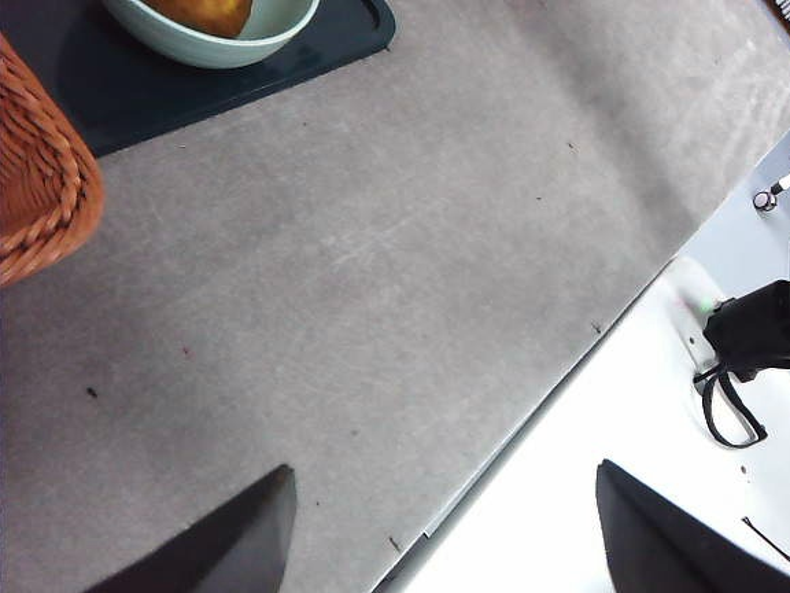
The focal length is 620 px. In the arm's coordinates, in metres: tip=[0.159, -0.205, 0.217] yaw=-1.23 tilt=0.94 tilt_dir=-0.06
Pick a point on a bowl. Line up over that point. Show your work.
Bowl: pixel (274, 21)
Where the gripper would land: (243, 579)
Gap right in the picture ≈ -0.034 m, after correcting for the viewing angle (in raw pixels, the point is right of the landing spot)
Gap up in the picture ≈ 0.294 m
Picture right, in the arm's axes = (cos(yaw), sin(yaw)) = (cos(-1.23), sin(-1.23)) = (0.334, -0.942)
Picture up, in the arm's axes = (-sin(yaw), cos(yaw)) = (0.942, 0.334)
Move = gap right * picture right + gap up * picture up = -0.034 * (0.334, -0.942) + 0.294 * (0.942, 0.334) = (0.266, 0.130) m
Target = tip + move = (0.159, -0.205) + (0.266, 0.130) = (0.425, -0.075) m
Length of the move = sqrt(0.266^2 + 0.130^2) = 0.296 m
Lined up before moving (within 0.02 m)? 0.296 >= 0.02, so no
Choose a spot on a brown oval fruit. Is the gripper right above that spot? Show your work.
Brown oval fruit: pixel (213, 24)
Where the gripper would land: (243, 579)
Gap right in the picture ≈ -0.064 m
Gap up in the picture ≈ 0.265 m
Picture right, in the arm's axes = (cos(yaw), sin(yaw)) = (cos(-1.23), sin(-1.23)) = (0.334, -0.942)
Picture up, in the arm's axes = (-sin(yaw), cos(yaw)) = (0.942, 0.334)
Move = gap right * picture right + gap up * picture up = -0.064 * (0.334, -0.942) + 0.265 * (0.942, 0.334) = (0.228, 0.149) m
Target = tip + move = (0.159, -0.205) + (0.228, 0.149) = (0.387, -0.056) m
Length of the move = sqrt(0.228^2 + 0.149^2) = 0.272 m
Lined up (within 0.02 m)? 0.272 >= 0.02, so no
